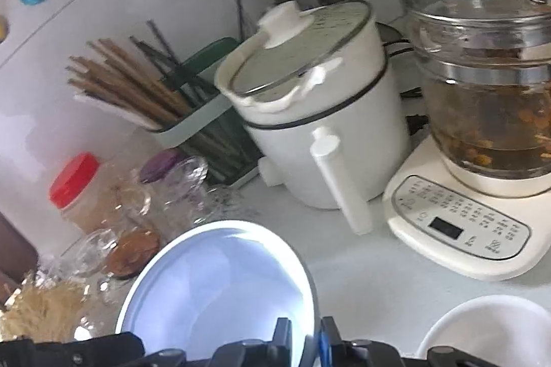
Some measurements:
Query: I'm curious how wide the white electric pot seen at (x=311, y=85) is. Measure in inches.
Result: Roughly 6.2 in
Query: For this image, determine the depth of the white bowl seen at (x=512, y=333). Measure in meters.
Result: Roughly 0.253 m
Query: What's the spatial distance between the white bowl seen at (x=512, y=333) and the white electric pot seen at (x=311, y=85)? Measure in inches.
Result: Roughly 10.2 in
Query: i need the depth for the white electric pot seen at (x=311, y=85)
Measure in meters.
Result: Roughly 0.294 m
